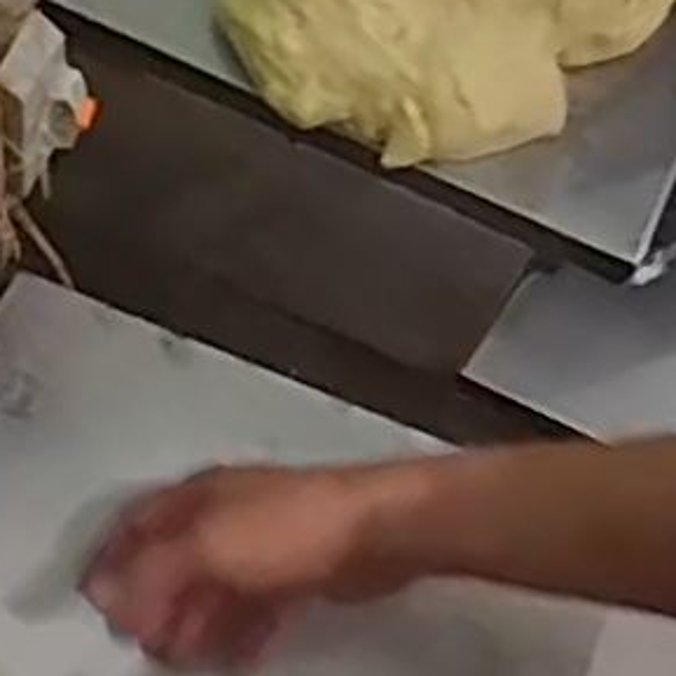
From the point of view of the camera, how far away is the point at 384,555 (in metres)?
0.609

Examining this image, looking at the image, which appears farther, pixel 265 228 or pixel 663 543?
pixel 265 228

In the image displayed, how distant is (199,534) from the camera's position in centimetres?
60.9

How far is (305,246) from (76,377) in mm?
237

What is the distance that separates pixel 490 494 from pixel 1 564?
0.291 metres

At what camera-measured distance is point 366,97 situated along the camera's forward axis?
75.2 centimetres

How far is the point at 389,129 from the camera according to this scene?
2.490 ft

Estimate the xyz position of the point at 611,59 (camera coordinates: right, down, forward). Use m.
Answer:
(0.148, -0.152, 0.802)

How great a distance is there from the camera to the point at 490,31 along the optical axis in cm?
75.5

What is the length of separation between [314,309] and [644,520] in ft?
1.468

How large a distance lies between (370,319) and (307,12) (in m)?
0.297

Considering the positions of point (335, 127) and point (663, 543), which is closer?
point (663, 543)

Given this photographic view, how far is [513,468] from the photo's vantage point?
59.4cm

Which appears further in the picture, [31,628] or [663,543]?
[31,628]

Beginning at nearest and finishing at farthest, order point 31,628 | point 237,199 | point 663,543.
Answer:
point 663,543, point 31,628, point 237,199

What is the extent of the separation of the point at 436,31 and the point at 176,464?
10.48 inches

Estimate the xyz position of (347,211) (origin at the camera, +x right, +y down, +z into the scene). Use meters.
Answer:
(0.006, -0.083, 0.950)

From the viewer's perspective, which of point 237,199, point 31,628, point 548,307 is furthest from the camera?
point 548,307

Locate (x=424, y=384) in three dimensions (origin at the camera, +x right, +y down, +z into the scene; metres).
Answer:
(0.059, 0.032, 1.013)

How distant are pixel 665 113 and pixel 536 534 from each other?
31.5 cm

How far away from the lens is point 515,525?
597 millimetres

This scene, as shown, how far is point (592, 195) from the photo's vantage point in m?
0.794

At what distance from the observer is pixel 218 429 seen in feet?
2.557
